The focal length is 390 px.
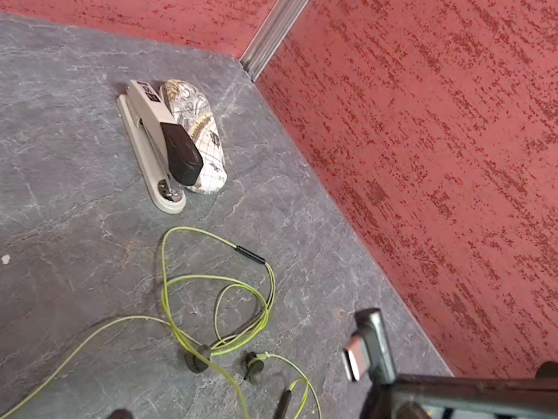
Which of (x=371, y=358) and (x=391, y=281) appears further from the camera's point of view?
(x=391, y=281)

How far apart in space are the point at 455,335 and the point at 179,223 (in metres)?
0.466

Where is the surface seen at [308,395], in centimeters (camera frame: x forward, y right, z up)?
(38.2, 2.8, -16.7)

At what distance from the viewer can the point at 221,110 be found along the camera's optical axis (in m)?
0.572

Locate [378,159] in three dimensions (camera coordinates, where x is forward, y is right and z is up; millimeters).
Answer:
(656, 164, 78)

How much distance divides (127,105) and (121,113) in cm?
1.1

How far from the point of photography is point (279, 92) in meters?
0.756

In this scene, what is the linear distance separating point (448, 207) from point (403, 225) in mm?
76

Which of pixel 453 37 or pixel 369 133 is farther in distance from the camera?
pixel 369 133

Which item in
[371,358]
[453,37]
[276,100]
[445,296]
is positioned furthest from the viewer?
[276,100]

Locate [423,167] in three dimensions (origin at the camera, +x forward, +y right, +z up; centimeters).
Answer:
(61.3, 22.2, 6.2)

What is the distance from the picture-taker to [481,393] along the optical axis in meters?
0.104

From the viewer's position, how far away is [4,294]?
0.269 meters

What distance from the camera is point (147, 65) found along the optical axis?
522 mm

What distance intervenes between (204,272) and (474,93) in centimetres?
43.8

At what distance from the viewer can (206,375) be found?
32.9 centimetres

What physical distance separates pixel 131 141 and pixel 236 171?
0.455 ft

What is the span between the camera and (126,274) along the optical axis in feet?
1.101

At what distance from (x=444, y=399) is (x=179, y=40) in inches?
25.12

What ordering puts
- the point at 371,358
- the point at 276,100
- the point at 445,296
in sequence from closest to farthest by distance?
the point at 371,358 < the point at 445,296 < the point at 276,100

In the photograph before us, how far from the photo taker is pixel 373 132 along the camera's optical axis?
65.4 centimetres

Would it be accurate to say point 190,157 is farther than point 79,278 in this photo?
Yes

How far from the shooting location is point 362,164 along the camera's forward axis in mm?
676
